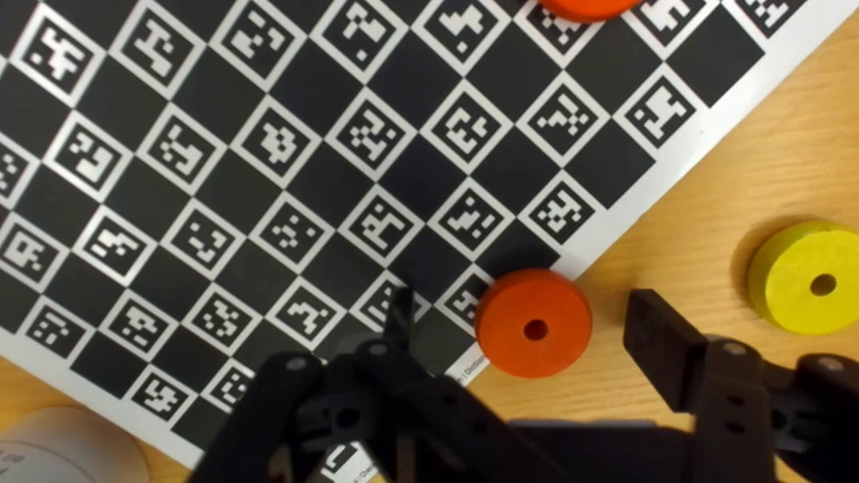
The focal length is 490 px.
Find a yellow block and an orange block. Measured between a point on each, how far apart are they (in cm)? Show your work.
Yellow block: at (809, 285), depth ≈ 15.4 cm
Orange block: at (510, 345), depth ≈ 15.6 cm
Offset across the image ≈ 9.5 cm
Depth offset = 15.6 - 15.4 = 0.2 cm
Distance = √(offset across the image² + depth offset²) = √(9.5² + 0.2²) = 9.5 cm
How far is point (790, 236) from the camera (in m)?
0.153
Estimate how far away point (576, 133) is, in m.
0.145
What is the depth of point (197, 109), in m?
0.143
